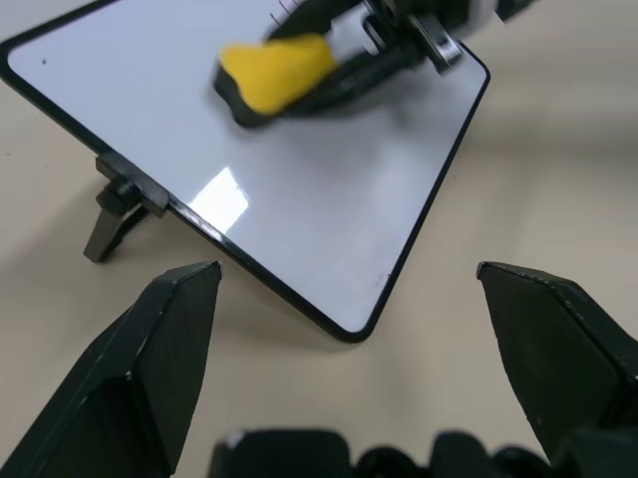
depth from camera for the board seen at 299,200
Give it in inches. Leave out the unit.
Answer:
7
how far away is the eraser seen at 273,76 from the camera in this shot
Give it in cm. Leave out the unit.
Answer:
19
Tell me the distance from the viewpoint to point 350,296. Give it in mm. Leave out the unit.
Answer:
180
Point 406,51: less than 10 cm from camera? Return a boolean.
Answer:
False
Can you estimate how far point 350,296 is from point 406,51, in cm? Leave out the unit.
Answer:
13
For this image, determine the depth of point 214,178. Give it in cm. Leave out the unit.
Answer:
17
